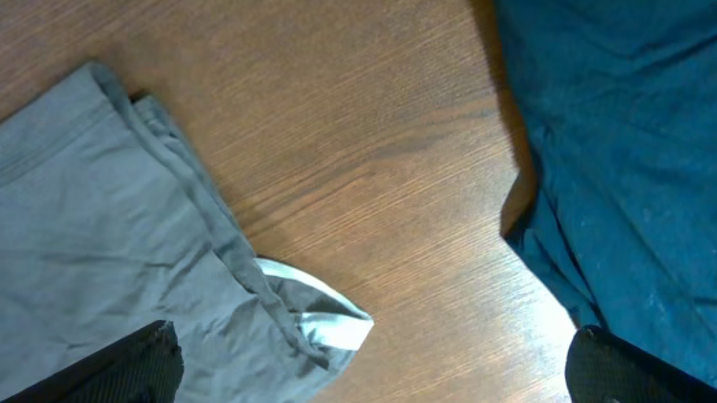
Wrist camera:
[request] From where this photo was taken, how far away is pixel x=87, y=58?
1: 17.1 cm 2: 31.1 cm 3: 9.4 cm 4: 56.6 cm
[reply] 2
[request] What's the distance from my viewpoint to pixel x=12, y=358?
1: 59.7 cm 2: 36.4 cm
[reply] 2
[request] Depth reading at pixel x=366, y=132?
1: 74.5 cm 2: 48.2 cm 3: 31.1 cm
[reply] 3
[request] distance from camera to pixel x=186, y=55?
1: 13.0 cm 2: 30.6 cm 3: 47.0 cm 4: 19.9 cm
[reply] 2
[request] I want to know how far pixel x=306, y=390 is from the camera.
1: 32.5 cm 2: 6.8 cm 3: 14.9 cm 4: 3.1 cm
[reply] 1
